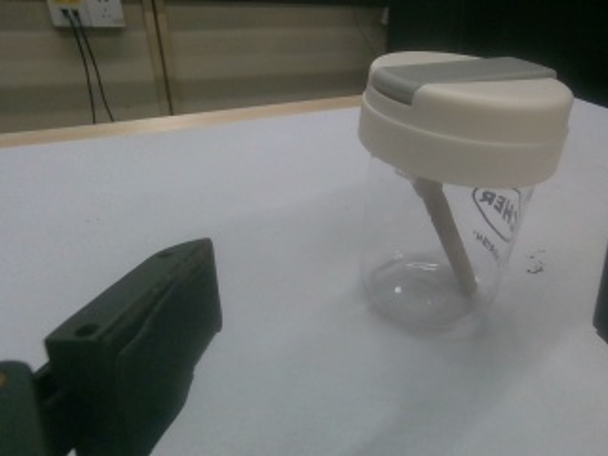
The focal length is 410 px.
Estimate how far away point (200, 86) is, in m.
1.432
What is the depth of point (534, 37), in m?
1.072
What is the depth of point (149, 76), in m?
1.314
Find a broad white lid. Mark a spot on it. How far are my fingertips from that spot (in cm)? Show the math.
Where the fingertips would meet: at (402, 255), depth ≈ 11.4 cm
Broad white lid: at (462, 122), depth ≈ 13.2 cm
Forward = object depth − fingertip depth = 13.2 − 11.4 = 1.8 cm
Right of the fingertips ≈ 2.1 cm
Down from the fingertips ≈ -4.1 cm
Straight-line distance = √(forward² + right² + down²) = √(1.8² + 2.1² + (-4.1)²) = 4.9 cm
